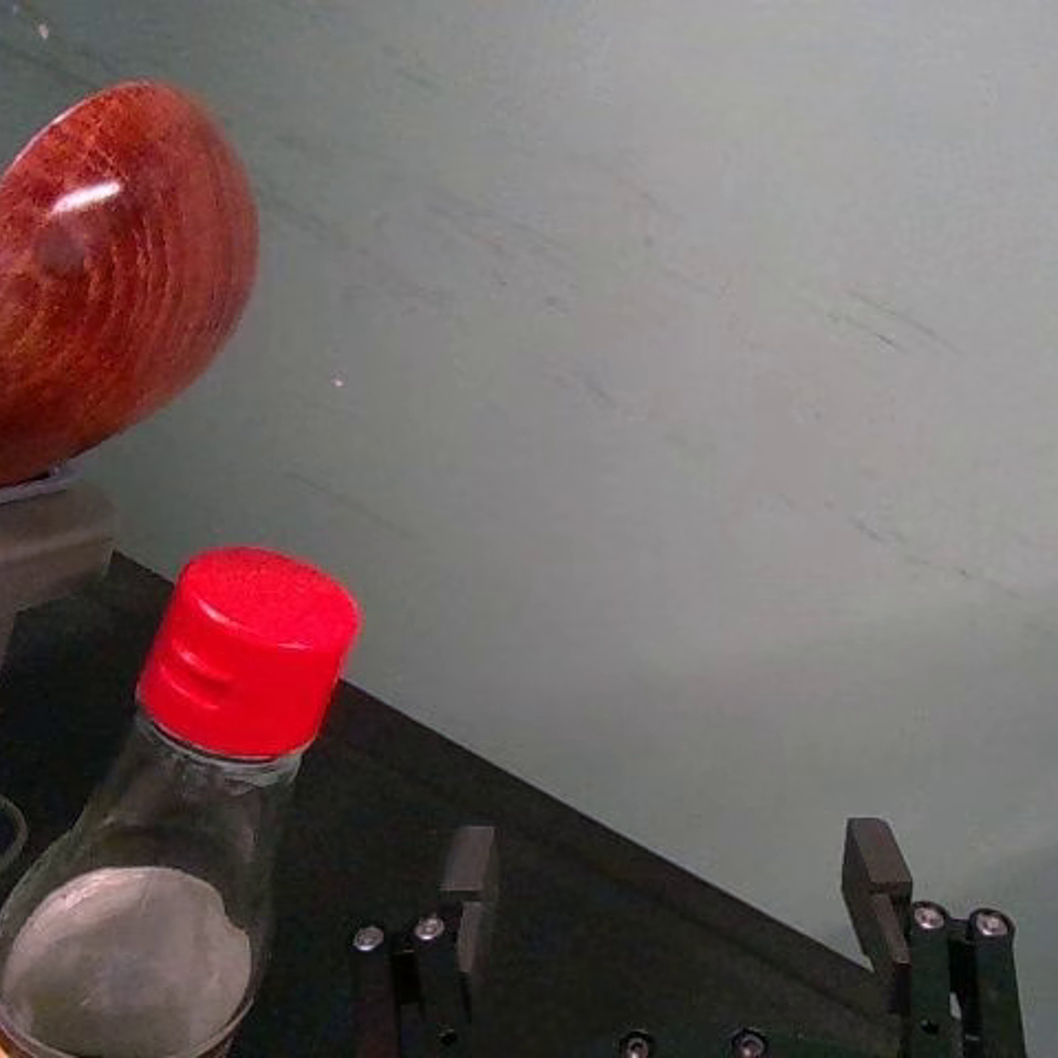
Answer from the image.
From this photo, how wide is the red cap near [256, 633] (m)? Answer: 0.026 meters
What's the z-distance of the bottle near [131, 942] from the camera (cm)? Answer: 14.3 centimeters
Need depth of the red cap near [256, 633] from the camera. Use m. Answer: 0.126 meters
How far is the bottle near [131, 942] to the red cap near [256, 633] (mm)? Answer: 63 millimeters
